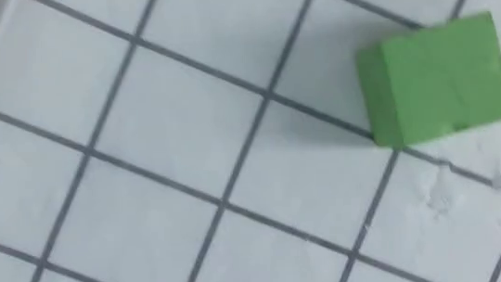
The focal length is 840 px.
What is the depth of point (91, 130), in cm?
28.3
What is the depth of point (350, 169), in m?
0.29
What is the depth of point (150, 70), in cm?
28.4
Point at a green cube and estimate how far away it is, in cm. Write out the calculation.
Position in the image: (432, 70)
Endpoints: (419, 31), (448, 133)
Apparent span = sqrt((448 - 419)^2 + (133 - 31)^2) = 106 px
Real span: about 3.2 cm
Distance from the camera = focal length * real span / apparent span = 840 * 3.2 / 106 = 25.4 cm
